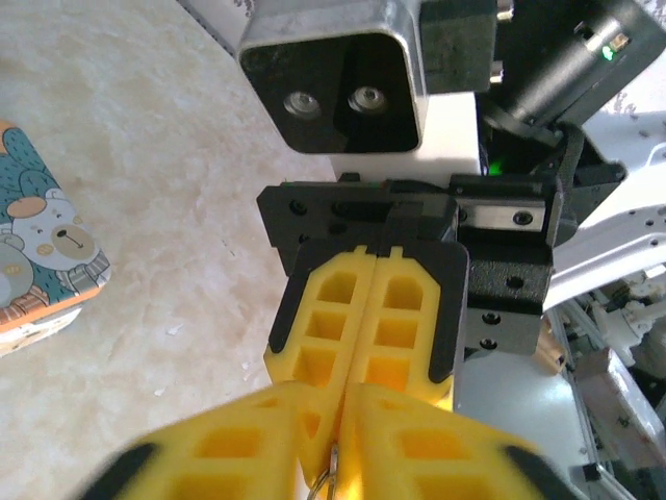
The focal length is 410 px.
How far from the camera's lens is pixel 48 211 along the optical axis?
0.814 feet

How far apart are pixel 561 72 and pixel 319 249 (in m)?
0.121

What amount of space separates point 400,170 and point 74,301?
0.675 feet

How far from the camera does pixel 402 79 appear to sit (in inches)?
3.72

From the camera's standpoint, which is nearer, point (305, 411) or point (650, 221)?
point (305, 411)

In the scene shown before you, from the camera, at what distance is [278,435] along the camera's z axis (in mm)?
67

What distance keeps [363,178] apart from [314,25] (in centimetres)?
7.6

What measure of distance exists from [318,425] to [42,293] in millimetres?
198

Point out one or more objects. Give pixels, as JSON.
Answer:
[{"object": "silvery ring", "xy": [330, 474]}]

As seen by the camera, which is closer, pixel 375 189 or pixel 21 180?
pixel 375 189

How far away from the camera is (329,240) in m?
0.130

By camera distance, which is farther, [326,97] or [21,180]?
[21,180]

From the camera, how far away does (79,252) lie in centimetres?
24.8

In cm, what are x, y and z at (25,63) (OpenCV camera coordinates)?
(-28.1, -17.8, 37.9)

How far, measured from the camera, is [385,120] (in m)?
0.107

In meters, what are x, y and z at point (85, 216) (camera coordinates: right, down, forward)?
(-0.202, -0.031, 0.342)

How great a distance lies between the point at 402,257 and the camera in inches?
4.64

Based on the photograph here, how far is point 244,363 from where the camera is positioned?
374 mm
